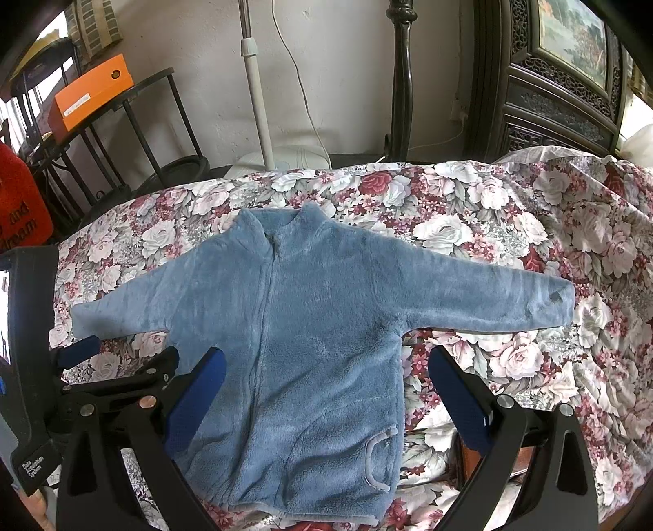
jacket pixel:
309,334
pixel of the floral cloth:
509,228
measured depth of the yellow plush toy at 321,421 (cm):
yellow plush toy not found
